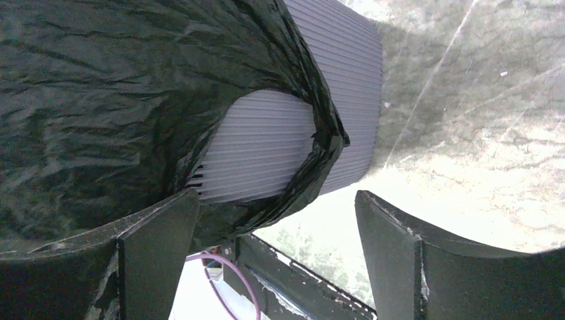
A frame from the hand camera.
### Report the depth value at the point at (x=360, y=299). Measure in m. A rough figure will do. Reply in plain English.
Seen from the camera, the point at (x=360, y=299) lies at a depth of 0.33 m.

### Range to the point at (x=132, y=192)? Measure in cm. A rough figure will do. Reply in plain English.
The point at (x=132, y=192) appears at a camera distance of 13 cm.

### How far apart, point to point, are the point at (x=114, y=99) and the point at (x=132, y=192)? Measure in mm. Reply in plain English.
From the point at (x=114, y=99) to the point at (x=132, y=192) it is 40 mm.

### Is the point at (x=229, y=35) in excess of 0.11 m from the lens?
yes

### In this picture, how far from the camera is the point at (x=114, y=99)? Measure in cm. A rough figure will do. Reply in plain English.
The camera is separated from the point at (x=114, y=99) by 12 cm.

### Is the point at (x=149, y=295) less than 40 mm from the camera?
no

